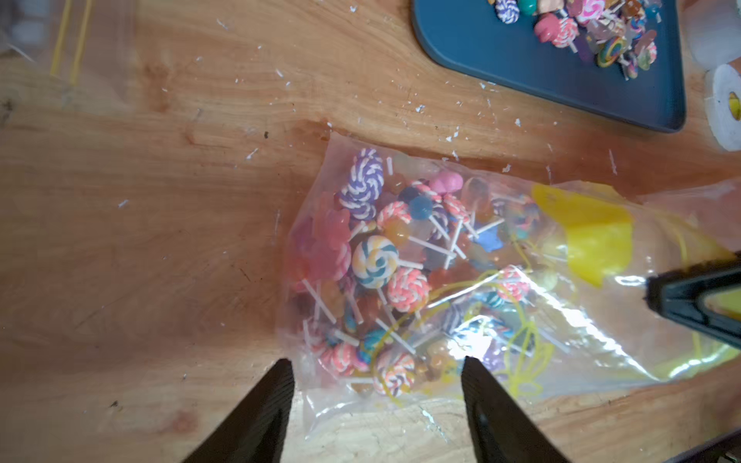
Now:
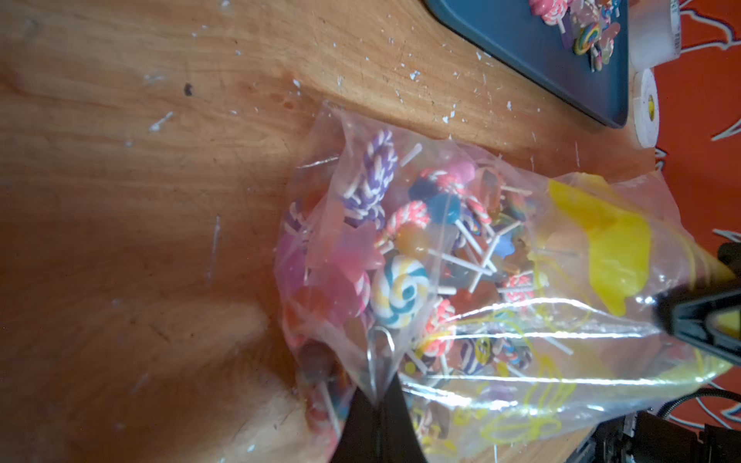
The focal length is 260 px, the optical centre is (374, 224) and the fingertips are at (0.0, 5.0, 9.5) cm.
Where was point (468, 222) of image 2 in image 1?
[441, 218]
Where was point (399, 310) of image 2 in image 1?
[373, 274]
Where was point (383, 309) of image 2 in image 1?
[361, 272]
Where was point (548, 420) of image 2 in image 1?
[527, 381]
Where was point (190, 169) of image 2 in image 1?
[265, 180]
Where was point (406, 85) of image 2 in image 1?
[413, 116]
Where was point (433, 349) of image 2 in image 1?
[405, 306]
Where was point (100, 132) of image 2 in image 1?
[224, 161]
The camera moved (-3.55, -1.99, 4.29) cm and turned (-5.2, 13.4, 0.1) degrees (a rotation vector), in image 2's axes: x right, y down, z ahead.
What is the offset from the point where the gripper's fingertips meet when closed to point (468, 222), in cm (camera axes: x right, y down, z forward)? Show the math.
Match in image 1: (441, 218)
Lens distortion: small
With the camera's turn undone = (441, 218) rotated by (5.2, -13.4, -0.1) degrees = (379, 195)
Parallax in x = 379 - 468 = -89 px
Pixels from centre = 379 - 374 = 5 px
Depth = (focal length * move right - pixels from centre * move ahead) / parallax = (260 * (-3.55) - 5 * 4.29) / (-89) = (-923 - 21.45) / (-89) = -944.45 / (-89) = 10.6 cm
Right of the camera = (x - centre x) * depth / focal length = (468 - 374) * 10.6 / 260 = 3.8 cm
Down from the camera = (y - centre y) * depth / focal length = (222 - 224) * 10.6 / 260 = -0.1 cm
Offset = (right, down, depth) - fingertips = (3.8, -0.1, 10.6) - (0.0, 5.0, 9.5) = (3.8, -5.1, 1.1) cm
Between the fingers? no
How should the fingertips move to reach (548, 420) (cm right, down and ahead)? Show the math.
Match in image 1: (527, 381)
Lens distortion: small
With the camera's turn undone = (527, 381) rotated by (5.2, -13.4, -0.1) degrees = (449, 337)
Parallax in x = 449 - 548 = -99 px
Pixels from centre = 449 - 374 = 75 px
Depth = (focal length * move right - pixels from centre * move ahead) / parallax = (260 * (-3.55) - 75 * 4.29) / (-99) = (-923 - 321.75) / (-99) = -1244.75 / (-99) = 12.6 cm
Right of the camera ≈ 8.4 cm
Down from the camera ≈ 9.0 cm
Offset = (right, down, depth) - fingertips = (8.4, 9.0, 12.6) - (0.0, 5.0, 9.5) = (8.4, 4.0, 3.1) cm
Between the fingers? no
